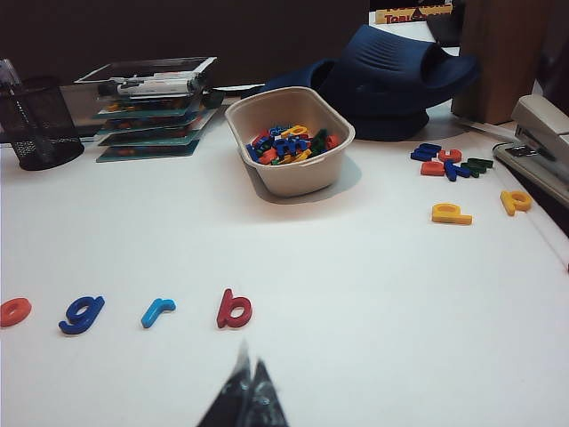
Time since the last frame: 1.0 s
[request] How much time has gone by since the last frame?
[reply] 1.0 s has passed since the last frame.
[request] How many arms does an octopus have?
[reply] An octopus has eight arms.
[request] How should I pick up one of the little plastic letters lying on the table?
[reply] Pinch it gently by its sides.
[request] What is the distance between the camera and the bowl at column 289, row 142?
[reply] The depth is 0.463 m.
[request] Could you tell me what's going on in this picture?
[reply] Colourful plastic letters are scattered on a white table around a beige tub holding more of them, with a dark blue clog-like item, a mesh pen holder and a stack of flat items behind.
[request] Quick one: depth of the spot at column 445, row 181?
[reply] It's 0.410 m away.
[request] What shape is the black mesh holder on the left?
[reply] It is roughly cylindrical.
